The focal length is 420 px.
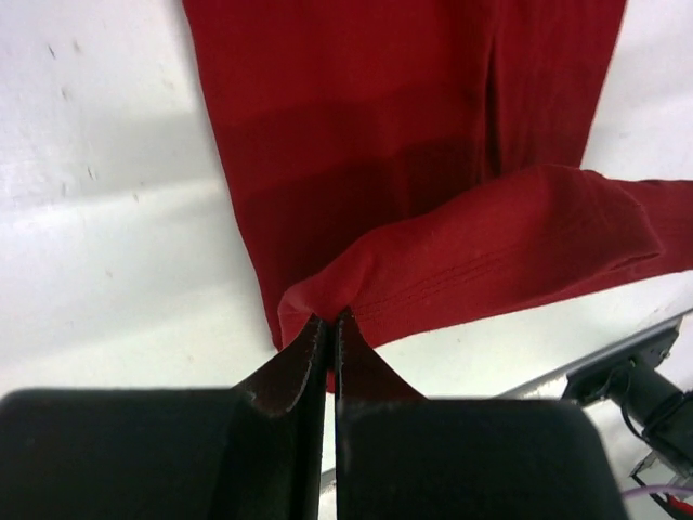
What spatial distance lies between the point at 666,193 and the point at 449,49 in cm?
11.7

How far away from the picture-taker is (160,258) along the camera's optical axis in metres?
0.197

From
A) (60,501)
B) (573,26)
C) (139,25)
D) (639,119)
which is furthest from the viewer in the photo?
(639,119)

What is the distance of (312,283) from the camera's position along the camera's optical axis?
0.151 metres

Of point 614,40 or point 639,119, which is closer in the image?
point 614,40

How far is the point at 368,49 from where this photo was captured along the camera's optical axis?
18.1cm

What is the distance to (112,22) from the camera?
143mm

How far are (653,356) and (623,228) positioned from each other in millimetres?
525

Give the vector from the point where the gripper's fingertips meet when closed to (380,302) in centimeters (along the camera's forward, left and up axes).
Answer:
(0.6, -1.8, 1.0)

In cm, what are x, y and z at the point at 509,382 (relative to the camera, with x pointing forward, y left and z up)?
(43.6, -16.2, -12.4)

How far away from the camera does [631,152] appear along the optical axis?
1.020 ft

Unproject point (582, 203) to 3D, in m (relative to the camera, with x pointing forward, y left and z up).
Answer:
(0.163, -0.089, 0.023)

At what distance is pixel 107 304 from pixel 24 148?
0.252 feet

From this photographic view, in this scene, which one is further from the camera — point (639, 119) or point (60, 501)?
point (639, 119)

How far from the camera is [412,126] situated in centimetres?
21.2

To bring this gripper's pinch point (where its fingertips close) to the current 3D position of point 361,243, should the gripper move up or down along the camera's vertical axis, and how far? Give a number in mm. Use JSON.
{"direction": "up", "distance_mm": 32}

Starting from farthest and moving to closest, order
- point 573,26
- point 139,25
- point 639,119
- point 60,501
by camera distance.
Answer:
point 639,119, point 573,26, point 139,25, point 60,501

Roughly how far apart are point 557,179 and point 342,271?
93mm

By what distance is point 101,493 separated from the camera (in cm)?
2.9

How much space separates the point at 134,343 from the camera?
216 millimetres

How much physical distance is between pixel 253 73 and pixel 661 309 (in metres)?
0.559

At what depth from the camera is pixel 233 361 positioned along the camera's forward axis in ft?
0.826

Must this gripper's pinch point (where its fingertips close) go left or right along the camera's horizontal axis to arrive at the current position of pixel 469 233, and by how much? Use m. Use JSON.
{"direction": "right", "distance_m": 0.052}

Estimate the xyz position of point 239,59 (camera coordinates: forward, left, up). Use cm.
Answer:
(16.0, 4.3, 7.8)

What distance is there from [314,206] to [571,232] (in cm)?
11.6

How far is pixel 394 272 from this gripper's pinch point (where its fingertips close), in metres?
0.032

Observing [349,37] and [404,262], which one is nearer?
[404,262]
